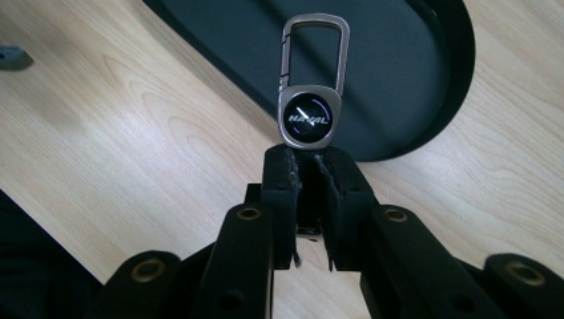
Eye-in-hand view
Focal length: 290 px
[INFO] depth order point [24, 214] vs point [440, 57] - farther: Point [24, 214].
[INFO] depth at point [516, 40]: 231 mm.
[INFO] point-to-point distance point [24, 214]–point [403, 35]: 390 mm.
[INFO] true distance point [466, 214] to point [440, 57]: 127 mm.
[INFO] depth of point [361, 79]: 230 mm.
